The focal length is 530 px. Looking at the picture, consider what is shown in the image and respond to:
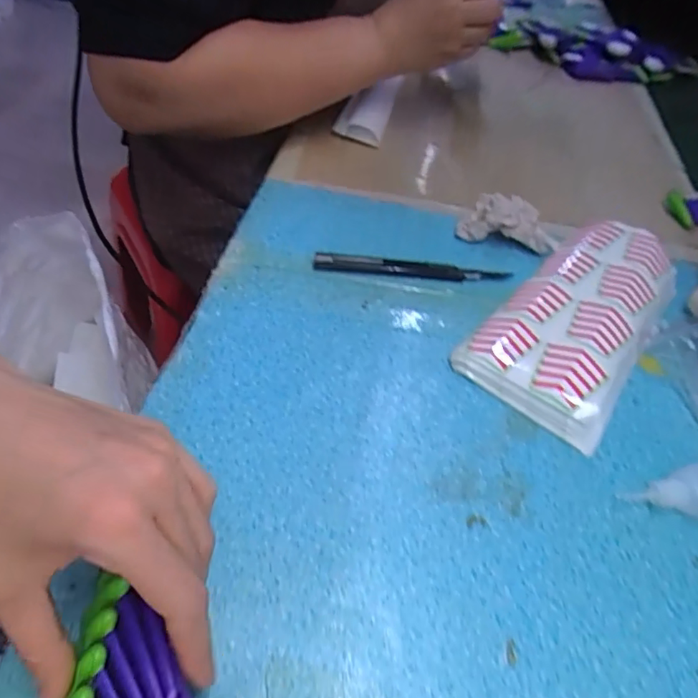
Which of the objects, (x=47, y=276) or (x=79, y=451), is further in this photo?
(x=47, y=276)

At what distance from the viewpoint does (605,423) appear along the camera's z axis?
353 mm

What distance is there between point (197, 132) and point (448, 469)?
384 millimetres

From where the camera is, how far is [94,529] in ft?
0.586

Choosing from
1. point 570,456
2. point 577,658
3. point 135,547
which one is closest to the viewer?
point 135,547

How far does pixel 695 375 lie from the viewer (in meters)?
0.376

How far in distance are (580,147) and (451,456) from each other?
499 millimetres

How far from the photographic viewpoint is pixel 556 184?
65.1 cm

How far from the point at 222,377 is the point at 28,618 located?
180mm

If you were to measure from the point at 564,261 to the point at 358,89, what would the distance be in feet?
0.914

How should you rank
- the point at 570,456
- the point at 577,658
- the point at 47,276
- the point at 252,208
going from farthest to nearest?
the point at 47,276 > the point at 252,208 > the point at 570,456 > the point at 577,658

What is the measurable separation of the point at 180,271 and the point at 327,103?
283mm

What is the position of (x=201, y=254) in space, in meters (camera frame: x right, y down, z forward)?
(-0.180, -0.116, 0.646)

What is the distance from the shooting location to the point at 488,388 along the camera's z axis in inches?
14.26

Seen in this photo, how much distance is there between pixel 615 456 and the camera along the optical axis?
34.2 centimetres

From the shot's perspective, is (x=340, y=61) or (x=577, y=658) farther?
(x=340, y=61)

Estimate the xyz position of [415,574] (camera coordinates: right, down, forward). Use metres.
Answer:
(0.035, 0.119, 0.281)

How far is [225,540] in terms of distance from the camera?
28.1cm

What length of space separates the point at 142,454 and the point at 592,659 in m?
0.236

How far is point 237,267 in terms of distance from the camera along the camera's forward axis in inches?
16.56

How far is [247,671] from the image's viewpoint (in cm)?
24.3

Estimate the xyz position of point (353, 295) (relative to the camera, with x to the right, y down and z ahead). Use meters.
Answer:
(0.004, -0.042, 0.415)

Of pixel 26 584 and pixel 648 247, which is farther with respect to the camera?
pixel 648 247
